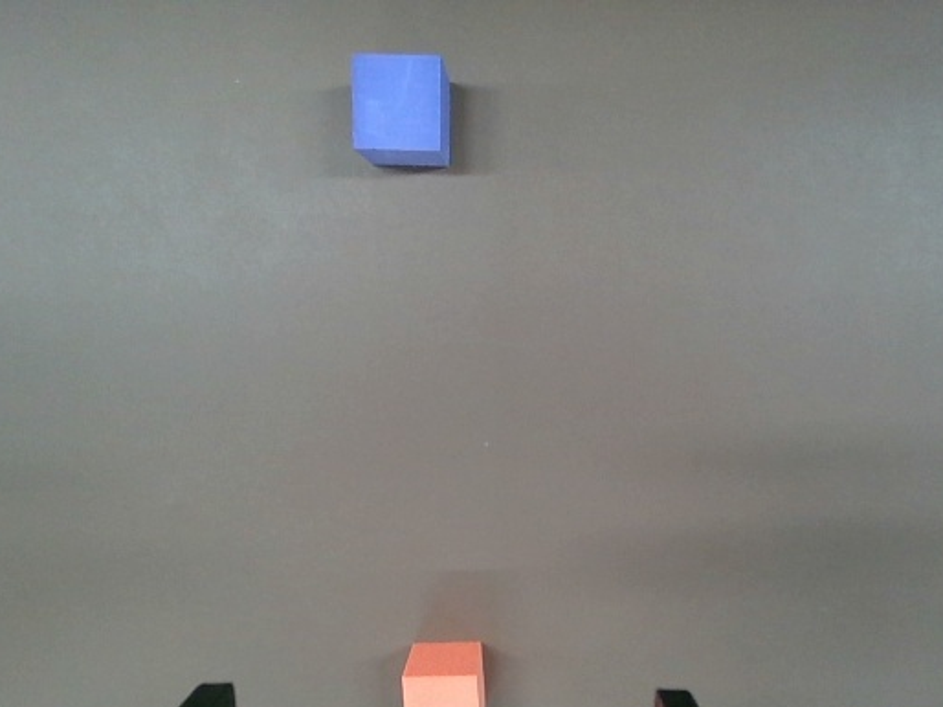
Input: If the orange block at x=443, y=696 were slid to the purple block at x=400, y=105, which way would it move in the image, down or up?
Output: up
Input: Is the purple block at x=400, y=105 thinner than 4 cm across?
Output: no
